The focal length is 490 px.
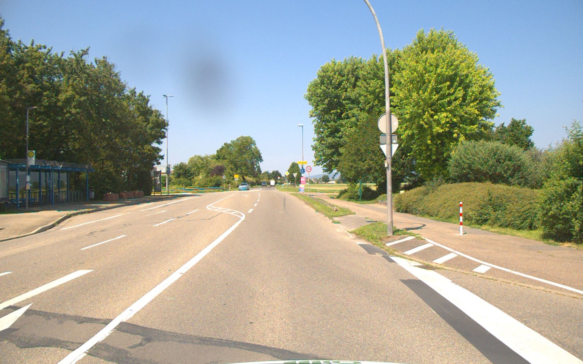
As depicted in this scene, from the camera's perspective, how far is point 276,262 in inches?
365

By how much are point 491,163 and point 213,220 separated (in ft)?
44.4

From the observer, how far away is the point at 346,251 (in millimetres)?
11449

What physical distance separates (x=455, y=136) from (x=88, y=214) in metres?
25.5

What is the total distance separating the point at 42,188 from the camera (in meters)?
33.5

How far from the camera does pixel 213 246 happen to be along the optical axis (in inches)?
460

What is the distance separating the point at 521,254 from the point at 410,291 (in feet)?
15.3

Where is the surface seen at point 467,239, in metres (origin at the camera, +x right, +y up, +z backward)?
(4.48, -1.52, -12.84)

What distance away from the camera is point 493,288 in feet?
24.1

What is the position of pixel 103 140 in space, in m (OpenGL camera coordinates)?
(-17.16, 3.29, -43.58)

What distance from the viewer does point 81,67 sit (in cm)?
3507

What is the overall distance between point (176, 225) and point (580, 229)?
1233 centimetres

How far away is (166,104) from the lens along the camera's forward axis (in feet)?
221

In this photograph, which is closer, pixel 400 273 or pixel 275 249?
pixel 400 273

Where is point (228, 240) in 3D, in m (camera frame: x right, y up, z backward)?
(-1.80, -1.54, -12.98)

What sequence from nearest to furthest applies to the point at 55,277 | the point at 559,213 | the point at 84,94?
1. the point at 55,277
2. the point at 559,213
3. the point at 84,94

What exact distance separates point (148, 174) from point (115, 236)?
42.3m

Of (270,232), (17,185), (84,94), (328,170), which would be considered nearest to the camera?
(270,232)

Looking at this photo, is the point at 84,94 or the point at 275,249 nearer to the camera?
the point at 275,249

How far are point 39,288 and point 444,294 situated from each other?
19.2 feet

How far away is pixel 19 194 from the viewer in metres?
27.3

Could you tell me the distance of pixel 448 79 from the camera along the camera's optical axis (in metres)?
37.0
